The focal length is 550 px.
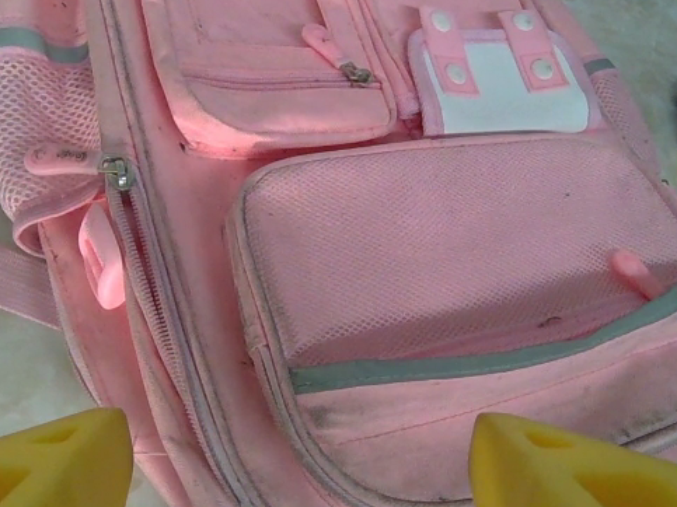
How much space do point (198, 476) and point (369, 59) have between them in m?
0.199

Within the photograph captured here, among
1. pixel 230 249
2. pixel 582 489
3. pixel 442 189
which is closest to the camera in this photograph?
pixel 582 489

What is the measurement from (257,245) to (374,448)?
0.263ft

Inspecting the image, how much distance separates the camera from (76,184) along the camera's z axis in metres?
0.205

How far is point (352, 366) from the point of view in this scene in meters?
0.184

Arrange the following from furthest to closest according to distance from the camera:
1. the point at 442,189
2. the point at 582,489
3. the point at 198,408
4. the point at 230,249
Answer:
the point at 442,189, the point at 230,249, the point at 198,408, the point at 582,489

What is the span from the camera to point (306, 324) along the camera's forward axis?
192 millimetres

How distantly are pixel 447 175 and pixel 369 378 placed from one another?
100 mm

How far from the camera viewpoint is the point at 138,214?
18.9 cm

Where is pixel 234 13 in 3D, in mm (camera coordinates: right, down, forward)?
(-48, -112, 251)

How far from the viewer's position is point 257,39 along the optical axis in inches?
9.77

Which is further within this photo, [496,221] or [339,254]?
[496,221]

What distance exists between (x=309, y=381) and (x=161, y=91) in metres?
0.127

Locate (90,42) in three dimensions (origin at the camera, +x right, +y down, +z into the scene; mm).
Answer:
(-102, -87, 217)

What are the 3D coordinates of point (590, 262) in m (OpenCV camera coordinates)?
(0.111, 0.004, 0.250)

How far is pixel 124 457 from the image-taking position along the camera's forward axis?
9.1 centimetres

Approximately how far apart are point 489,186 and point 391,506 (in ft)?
0.452

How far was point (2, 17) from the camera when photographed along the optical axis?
0.215 meters

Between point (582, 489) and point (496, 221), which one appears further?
point (496, 221)

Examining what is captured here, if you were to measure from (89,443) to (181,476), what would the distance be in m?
0.114

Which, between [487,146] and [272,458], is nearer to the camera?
[272,458]

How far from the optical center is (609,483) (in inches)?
2.96

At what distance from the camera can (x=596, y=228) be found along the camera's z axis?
0.853 ft
